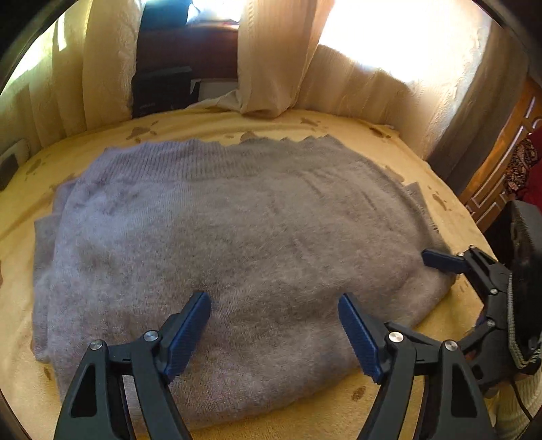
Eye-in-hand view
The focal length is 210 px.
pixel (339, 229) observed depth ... 16.6 centimeters
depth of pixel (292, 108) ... 37.3 centimeters
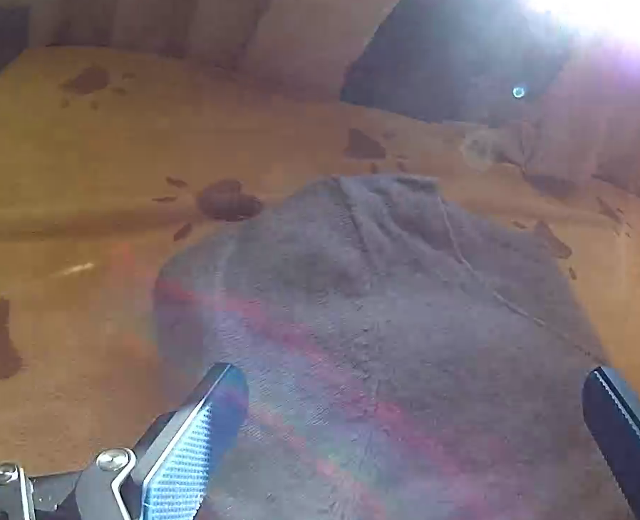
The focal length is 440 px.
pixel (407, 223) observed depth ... 23.9 centimeters
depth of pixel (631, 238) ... 39.5 centimeters
